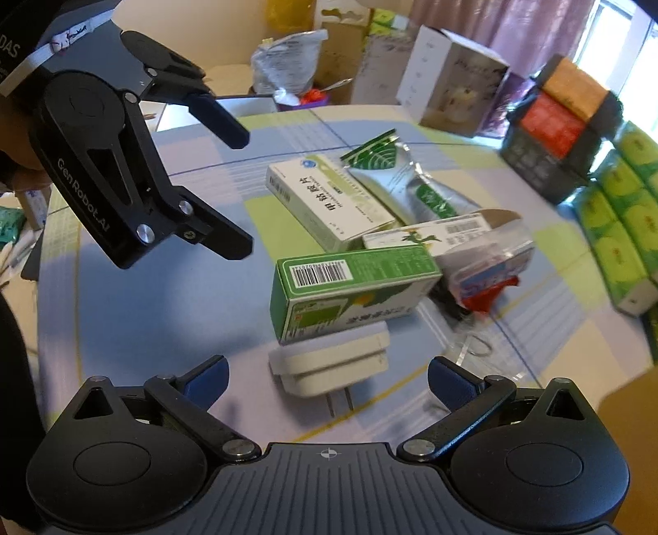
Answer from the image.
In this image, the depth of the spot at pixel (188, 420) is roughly 6.4 centimetres.
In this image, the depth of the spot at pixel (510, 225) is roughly 23.7 centimetres.
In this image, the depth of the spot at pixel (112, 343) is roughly 18.0 centimetres.
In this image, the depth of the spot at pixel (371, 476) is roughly 4.9 centimetres.
